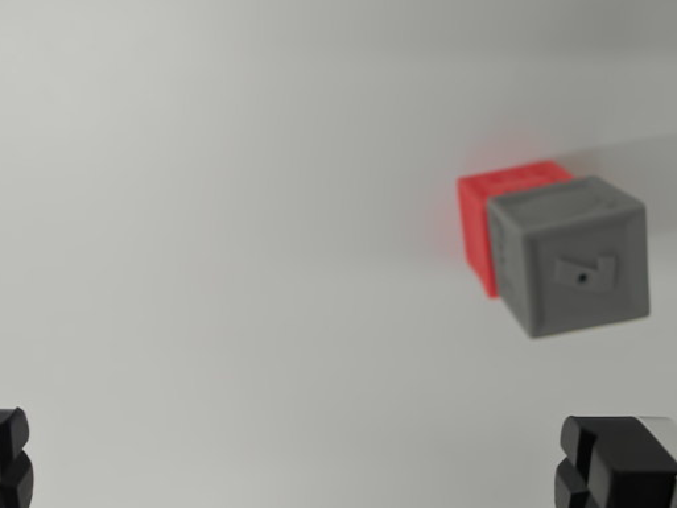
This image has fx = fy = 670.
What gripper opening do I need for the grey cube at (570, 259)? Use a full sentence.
The estimated width of the grey cube at (570, 259) is 7.2 cm.
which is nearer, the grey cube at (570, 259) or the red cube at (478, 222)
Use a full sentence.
Of the grey cube at (570, 259) and the red cube at (478, 222), nearest the camera position is the grey cube.
